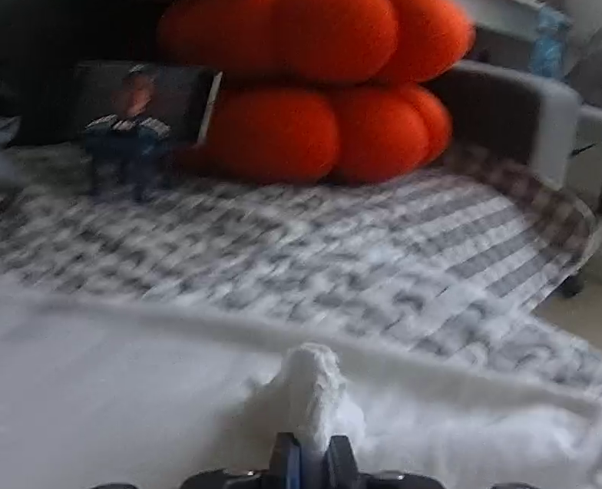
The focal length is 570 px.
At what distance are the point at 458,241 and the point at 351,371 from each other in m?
0.336

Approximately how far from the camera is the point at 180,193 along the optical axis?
0.544 metres

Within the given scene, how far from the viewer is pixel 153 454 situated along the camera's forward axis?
0.604 ft

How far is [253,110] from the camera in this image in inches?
21.84

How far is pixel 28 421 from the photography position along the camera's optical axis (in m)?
0.196

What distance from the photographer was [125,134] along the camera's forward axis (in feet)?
1.679

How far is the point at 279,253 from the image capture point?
37.8cm

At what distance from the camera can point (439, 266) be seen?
0.493 m

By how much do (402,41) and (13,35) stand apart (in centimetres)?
50.2

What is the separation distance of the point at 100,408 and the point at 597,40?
5.142 feet

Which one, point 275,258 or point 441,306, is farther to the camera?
point 275,258

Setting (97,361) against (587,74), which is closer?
(97,361)

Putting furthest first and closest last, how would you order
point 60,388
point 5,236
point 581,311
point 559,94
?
point 581,311 > point 559,94 > point 5,236 > point 60,388

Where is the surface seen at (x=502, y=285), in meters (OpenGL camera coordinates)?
(0.197, -0.038, -0.536)

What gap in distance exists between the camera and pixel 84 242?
0.422 metres

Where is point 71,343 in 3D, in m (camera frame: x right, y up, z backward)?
(-0.107, -0.044, -0.249)

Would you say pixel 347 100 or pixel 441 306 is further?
pixel 347 100

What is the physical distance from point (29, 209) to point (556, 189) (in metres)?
0.591

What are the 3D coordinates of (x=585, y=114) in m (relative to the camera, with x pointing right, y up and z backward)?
(0.661, 0.320, -1.204)

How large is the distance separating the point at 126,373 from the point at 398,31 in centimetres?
46.2

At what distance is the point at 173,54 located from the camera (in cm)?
62.5

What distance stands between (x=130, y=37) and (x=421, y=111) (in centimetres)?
42.2

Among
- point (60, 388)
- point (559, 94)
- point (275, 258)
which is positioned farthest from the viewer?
point (559, 94)
